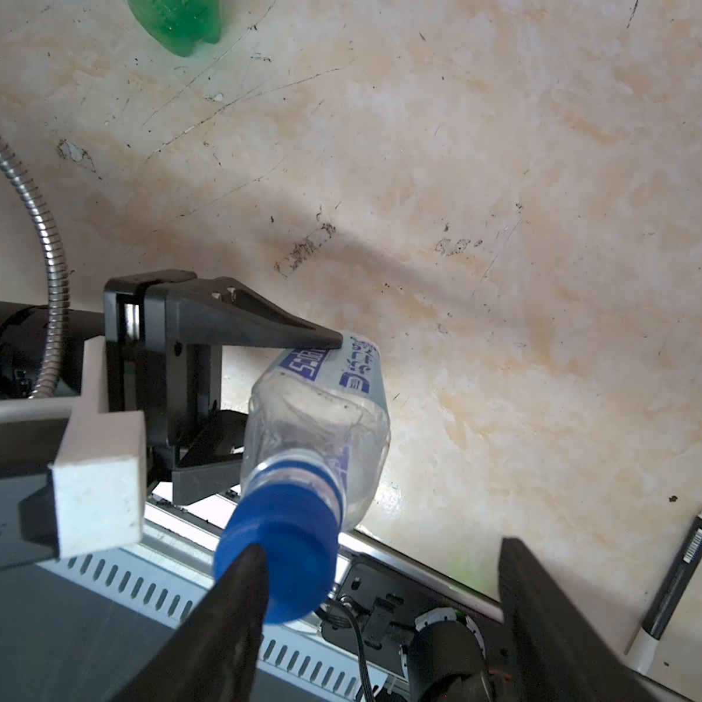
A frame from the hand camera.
Someone ordered these by distance from the lens, farthest first: the bottle seen at (x=317, y=430), then the blue cap seen at (x=282, y=518). Is that correct or wrong?
correct

Does the blue cap seen at (x=282, y=518) miss out on being the more distant of it and the bottle seen at (x=317, y=430) from the lens?
yes

